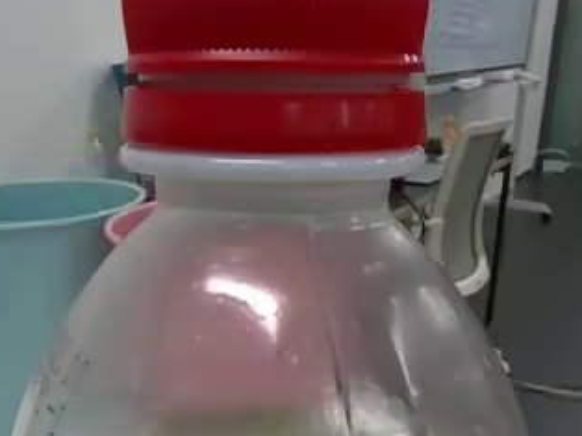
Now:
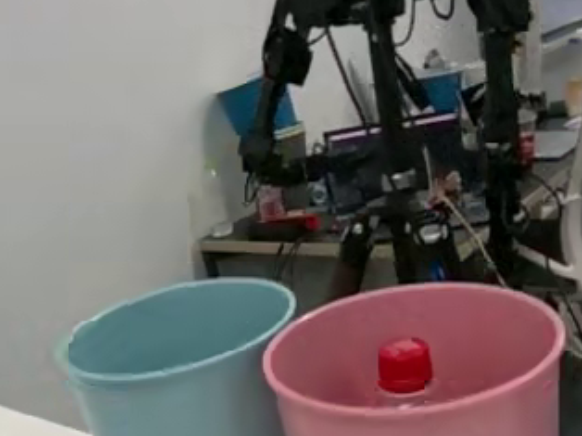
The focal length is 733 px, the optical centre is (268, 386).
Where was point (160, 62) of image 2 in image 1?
[56, 23]
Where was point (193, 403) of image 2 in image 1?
[28, 261]
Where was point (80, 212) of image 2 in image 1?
out of view
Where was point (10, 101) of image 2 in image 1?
out of view
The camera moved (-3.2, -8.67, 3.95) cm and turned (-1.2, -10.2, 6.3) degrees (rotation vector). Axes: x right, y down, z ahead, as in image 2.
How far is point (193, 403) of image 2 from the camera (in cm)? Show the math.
Same point in image 1: (28, 261)
Lens distortion: small
Without the rotation = (28, 261) rotated by (1.2, 10.2, -6.3) degrees = (153, 270)
Shift in y = 270 - 403 = -133 px
Pixels from centre = 270 - 386 = -116 px
Depth = (focal length * move down - pixels from centre * move ahead) / shift = (733 * (-8.67) - (-116) * 3.95) / (-133) = (-6355.11 - (-458.2)) / (-133) = -5896.91 / (-133) = 44.3 cm
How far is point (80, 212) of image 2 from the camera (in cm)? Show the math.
Same point in image 1: out of view, so can't triangulate
Estimated depth ≈ 173.1 cm
